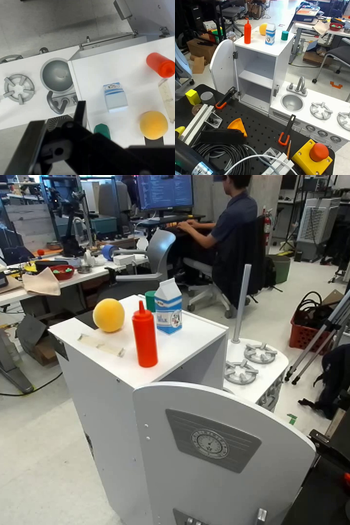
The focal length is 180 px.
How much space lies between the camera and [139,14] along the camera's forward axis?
0.583m

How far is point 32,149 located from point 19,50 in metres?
1.269

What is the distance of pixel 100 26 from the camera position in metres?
1.189

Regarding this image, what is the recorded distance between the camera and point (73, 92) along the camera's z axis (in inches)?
32.85

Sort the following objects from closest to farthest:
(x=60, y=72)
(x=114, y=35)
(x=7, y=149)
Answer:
1. (x=60, y=72)
2. (x=114, y=35)
3. (x=7, y=149)

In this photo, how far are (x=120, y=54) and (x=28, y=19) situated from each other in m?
0.969

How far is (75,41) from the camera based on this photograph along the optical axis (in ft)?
4.016

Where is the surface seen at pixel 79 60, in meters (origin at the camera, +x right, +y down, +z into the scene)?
(-0.019, -0.061, 0.413)

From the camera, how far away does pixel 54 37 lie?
122.0 cm

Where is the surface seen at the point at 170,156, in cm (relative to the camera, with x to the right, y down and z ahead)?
(4.2, 3.5, 8.6)

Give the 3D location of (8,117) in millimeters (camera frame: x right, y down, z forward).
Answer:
(-374, 143, 886)

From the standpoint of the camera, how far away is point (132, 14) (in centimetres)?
67.5

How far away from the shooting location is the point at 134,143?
469 millimetres

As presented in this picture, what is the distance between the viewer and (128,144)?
0.470 m

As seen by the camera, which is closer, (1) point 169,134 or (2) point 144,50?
(2) point 144,50

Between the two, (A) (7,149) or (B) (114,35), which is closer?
(B) (114,35)

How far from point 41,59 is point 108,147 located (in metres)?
0.761

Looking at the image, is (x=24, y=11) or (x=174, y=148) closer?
(x=174, y=148)

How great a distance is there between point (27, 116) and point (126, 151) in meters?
0.861

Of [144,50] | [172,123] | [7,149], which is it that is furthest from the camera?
[7,149]

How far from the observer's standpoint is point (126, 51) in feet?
1.320

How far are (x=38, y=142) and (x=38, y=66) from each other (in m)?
0.748

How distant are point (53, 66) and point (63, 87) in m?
0.105
